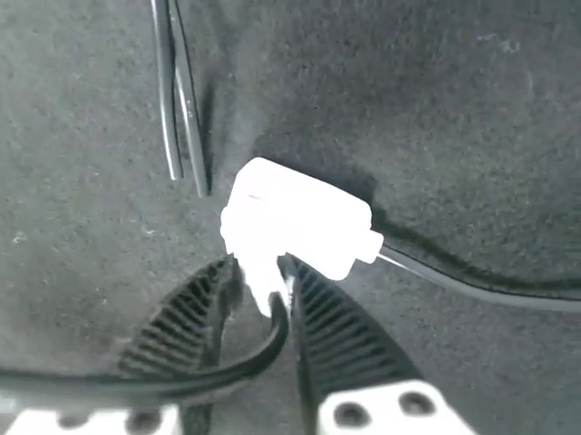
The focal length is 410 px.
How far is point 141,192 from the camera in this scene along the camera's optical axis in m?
0.166

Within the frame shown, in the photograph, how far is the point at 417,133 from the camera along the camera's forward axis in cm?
13.9

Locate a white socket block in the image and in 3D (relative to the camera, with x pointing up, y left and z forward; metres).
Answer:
[303, 219], at (-0.001, -0.005, 0.144)

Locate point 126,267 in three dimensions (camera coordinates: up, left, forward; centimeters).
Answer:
(-2.2, 7.3, 18.5)

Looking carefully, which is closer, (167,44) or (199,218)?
(167,44)

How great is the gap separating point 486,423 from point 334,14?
0.621 ft

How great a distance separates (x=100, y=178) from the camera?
16.6 centimetres

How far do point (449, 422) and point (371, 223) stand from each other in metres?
0.088

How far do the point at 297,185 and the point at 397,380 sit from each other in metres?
0.079

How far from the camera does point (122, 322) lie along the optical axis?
20.1 centimetres

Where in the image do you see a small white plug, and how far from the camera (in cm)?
(260, 289), 13.1 cm

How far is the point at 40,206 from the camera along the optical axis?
177 mm

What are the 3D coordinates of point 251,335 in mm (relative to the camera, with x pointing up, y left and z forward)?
(-54, 18, 191)

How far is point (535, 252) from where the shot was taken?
152 mm

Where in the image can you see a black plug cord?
[135,383]

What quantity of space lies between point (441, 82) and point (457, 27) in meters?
0.016

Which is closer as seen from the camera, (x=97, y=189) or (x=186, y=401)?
(x=186, y=401)

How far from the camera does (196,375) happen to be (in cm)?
8.5

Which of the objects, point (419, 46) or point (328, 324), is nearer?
point (328, 324)

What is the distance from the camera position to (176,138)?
15.2 centimetres
